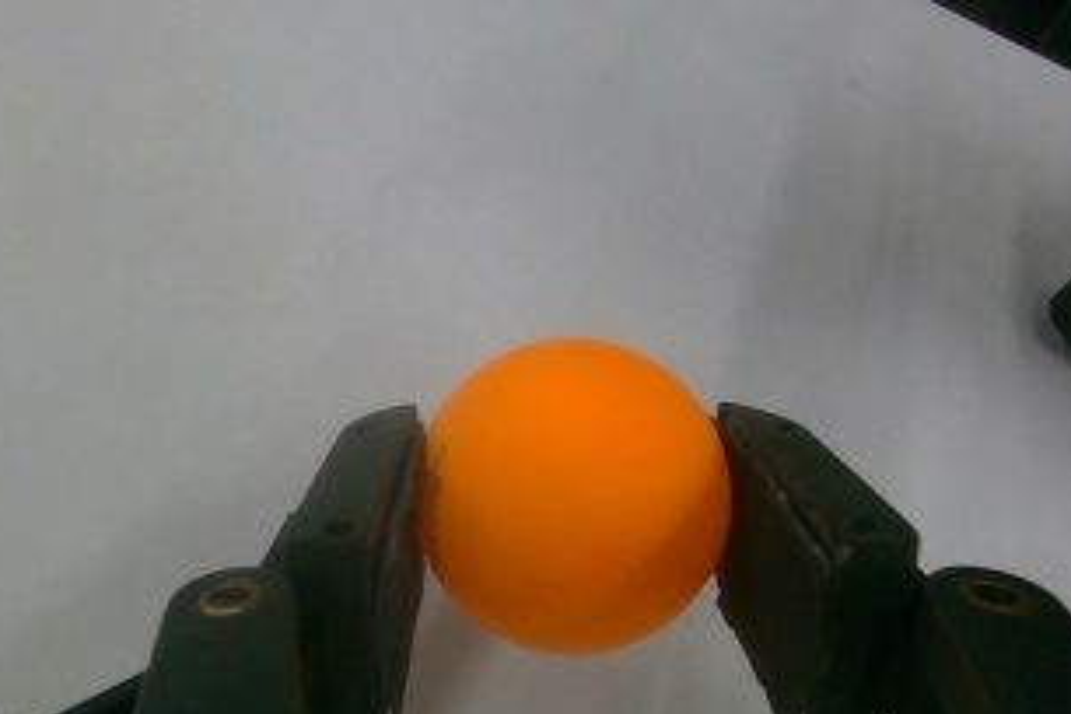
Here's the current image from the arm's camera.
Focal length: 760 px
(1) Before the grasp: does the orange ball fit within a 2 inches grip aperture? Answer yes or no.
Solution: Yes.
